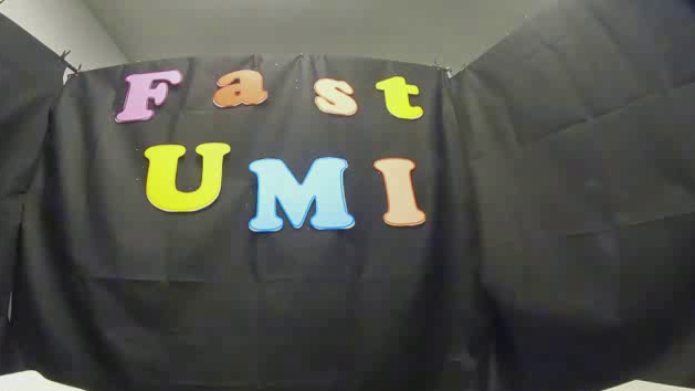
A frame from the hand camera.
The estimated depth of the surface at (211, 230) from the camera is 1.12 m.
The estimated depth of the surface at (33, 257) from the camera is 0.87 m.
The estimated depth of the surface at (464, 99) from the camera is 1.49 m.
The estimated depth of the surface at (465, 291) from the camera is 1.21 m.
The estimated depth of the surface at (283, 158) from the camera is 1.28 m.
